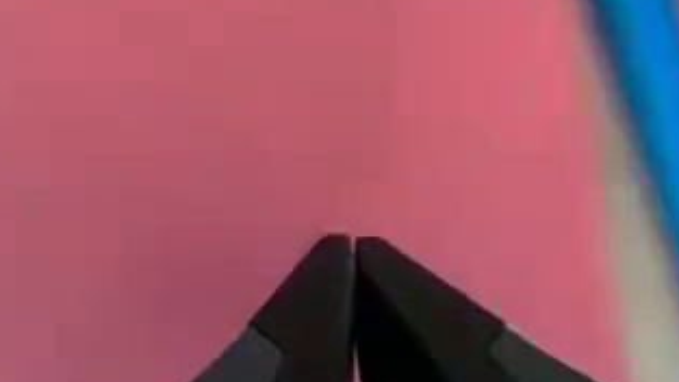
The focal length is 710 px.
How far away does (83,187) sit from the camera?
117 millimetres

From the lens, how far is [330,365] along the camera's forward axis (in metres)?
0.07

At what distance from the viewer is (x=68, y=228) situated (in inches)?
4.59

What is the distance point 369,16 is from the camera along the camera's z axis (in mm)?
127

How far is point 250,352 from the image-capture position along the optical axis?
6.9cm

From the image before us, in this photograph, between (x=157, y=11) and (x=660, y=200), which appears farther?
(x=660, y=200)

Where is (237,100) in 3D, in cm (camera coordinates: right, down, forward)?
(-1.8, -1.6, 12.2)

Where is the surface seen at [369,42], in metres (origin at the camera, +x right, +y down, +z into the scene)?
(0.005, -0.027, 0.127)

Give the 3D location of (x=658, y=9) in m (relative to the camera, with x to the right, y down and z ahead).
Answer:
(0.062, -0.035, 0.139)

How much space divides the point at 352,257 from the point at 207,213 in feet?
0.11

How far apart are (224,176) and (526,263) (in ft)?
0.19

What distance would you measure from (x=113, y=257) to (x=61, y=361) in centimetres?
1.9

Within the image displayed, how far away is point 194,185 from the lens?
0.12 m

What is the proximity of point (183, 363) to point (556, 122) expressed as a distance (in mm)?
81

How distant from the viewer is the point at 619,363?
13.9cm

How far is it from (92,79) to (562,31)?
0.09m

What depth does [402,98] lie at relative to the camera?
129 millimetres

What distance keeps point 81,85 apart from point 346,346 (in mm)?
71

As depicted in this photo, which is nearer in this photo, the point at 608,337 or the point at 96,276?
the point at 96,276

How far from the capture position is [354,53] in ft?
0.41

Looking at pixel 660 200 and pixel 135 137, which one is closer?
pixel 135 137
